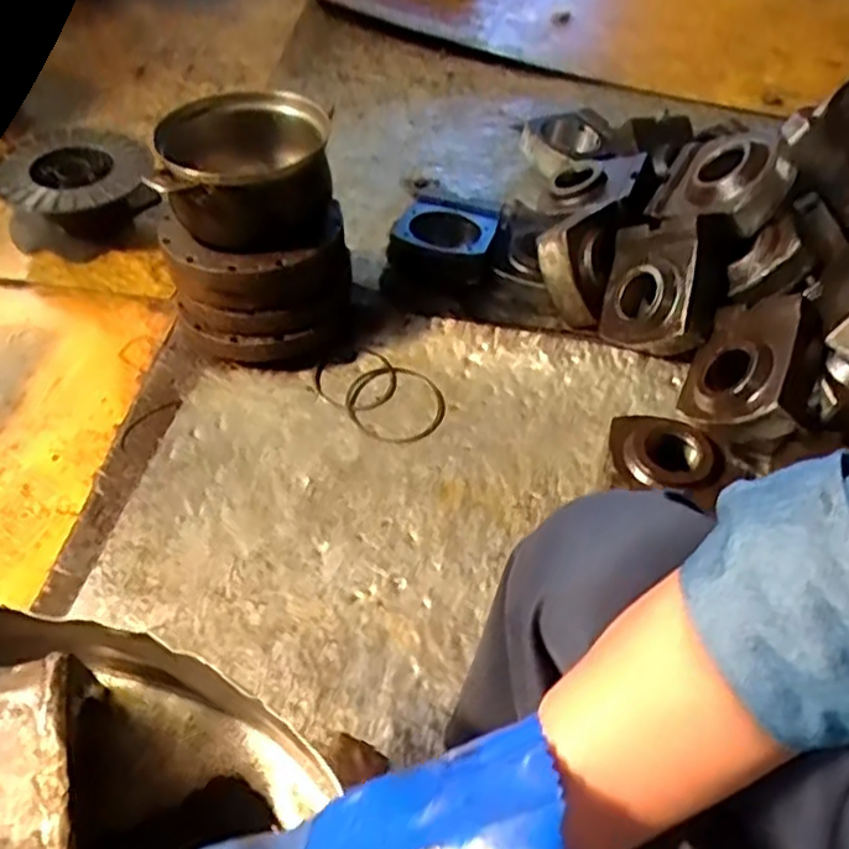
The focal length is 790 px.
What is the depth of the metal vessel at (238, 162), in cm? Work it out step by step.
Edge pixels: (143, 180), (332, 180)
Actual span ≈ 25.0 cm
Span in pixels = 332 - 143 = 189 px
Depth = focal length × actual span / span in pixels = 790 × 25.0 / 189 = 104.5 cm
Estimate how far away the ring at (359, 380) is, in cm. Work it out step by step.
Edge pixels: (313, 381), (397, 381)
Actual span ≈ 11.5 cm
Span in pixels = 397 - 313 = 84 px
Depth = focal length × actual span / span in pixels = 790 × 11.5 / 84 = 108.2 cm
